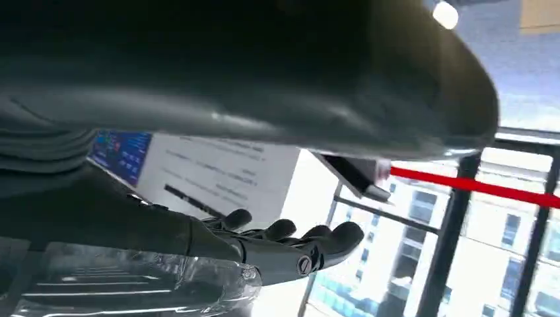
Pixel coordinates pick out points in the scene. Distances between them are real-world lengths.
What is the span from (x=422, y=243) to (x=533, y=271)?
2.943 feet

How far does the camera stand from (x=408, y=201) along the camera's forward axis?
3.203 metres

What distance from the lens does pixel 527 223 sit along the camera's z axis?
256.5 cm

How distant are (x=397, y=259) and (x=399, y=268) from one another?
0.299 ft

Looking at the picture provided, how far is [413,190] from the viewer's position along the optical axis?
3.206 meters

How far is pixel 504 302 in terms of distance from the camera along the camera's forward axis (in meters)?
2.550

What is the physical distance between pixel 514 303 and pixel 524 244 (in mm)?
527

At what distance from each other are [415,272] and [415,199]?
2.542ft

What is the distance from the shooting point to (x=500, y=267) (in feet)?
8.565

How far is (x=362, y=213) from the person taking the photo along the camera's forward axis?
3.482m

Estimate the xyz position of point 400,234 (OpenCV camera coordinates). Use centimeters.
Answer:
(134.4, 82.4, 318.4)

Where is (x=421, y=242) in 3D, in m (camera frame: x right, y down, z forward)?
(1.517, 0.883, 3.050)

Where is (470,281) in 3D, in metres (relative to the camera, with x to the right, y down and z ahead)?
(1.832, 1.162, 2.724)

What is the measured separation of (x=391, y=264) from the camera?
318.0cm

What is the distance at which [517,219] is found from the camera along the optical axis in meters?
2.614

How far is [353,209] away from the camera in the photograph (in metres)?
3.553

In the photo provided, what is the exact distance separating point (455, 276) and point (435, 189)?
2.893ft
